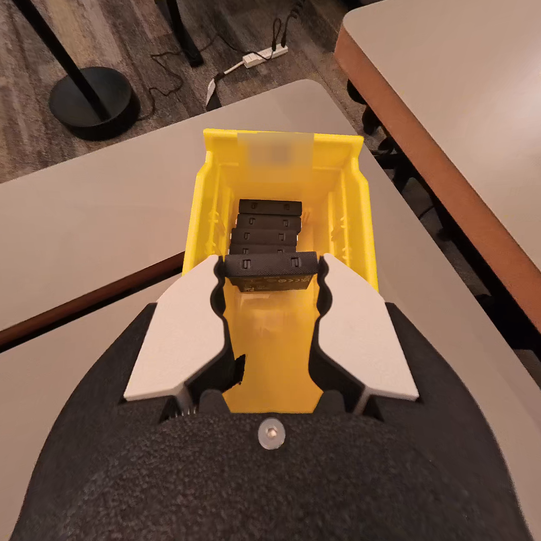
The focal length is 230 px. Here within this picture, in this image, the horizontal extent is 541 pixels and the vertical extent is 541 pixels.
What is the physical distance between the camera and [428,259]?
241 millimetres

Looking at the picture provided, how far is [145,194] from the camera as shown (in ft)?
0.831

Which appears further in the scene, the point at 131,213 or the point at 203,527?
the point at 131,213

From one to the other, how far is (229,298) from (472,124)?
0.279 m

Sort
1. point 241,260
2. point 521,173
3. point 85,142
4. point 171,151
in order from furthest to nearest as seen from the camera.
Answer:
1. point 85,142
2. point 171,151
3. point 521,173
4. point 241,260

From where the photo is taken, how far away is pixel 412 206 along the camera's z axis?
37.57 inches

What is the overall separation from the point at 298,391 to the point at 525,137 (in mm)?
314

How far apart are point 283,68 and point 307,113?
1347 millimetres

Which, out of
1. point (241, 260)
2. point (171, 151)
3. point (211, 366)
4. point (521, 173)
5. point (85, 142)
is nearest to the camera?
point (211, 366)

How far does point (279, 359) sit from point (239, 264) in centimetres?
11.7

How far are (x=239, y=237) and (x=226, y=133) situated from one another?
0.078 meters

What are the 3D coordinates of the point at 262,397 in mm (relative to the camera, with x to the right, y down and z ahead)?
(-7, 111, 201)

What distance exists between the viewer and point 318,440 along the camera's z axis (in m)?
0.048

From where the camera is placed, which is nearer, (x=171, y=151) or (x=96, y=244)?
(x=96, y=244)

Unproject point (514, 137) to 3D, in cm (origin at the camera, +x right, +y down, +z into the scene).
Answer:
(22.7, -12.4, 21.4)

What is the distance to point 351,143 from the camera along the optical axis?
15.4 centimetres

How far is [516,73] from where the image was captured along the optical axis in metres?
0.237

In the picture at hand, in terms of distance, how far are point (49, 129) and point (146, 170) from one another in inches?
54.45

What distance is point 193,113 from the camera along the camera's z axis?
3.859 ft

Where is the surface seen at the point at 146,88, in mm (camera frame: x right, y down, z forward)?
(-644, -946, 1210)

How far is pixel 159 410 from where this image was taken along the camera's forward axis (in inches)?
2.24

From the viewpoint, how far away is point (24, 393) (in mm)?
199

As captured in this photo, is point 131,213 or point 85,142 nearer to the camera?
point 131,213
